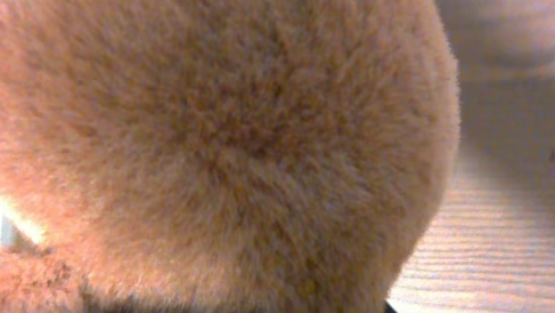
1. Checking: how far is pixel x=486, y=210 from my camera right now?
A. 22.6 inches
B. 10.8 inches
B
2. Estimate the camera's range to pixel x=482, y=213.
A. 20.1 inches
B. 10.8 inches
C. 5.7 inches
B
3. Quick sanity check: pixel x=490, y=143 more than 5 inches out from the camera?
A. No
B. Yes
B
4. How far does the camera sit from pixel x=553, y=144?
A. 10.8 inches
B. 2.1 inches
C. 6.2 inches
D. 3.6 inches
A
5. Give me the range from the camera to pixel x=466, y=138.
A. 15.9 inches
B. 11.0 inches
B
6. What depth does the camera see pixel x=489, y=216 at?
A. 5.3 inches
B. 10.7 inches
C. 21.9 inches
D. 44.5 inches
B
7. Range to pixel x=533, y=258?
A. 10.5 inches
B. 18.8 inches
A
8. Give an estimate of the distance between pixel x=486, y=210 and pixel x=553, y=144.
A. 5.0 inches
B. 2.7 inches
B
